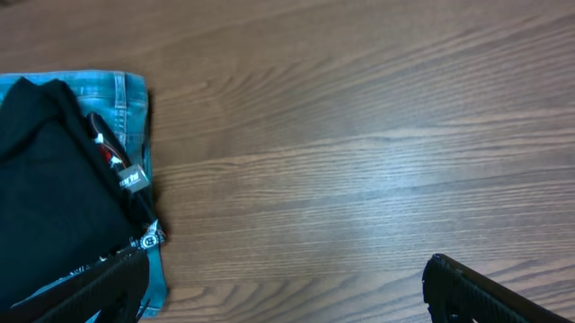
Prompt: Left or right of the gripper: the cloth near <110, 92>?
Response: left

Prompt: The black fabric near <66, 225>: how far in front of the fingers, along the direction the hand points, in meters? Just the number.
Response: 0.156

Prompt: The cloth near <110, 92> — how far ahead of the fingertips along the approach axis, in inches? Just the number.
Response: 12.1

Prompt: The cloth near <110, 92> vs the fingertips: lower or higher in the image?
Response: higher

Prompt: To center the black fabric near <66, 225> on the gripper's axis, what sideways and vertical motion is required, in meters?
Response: left 0.218, down 0.109

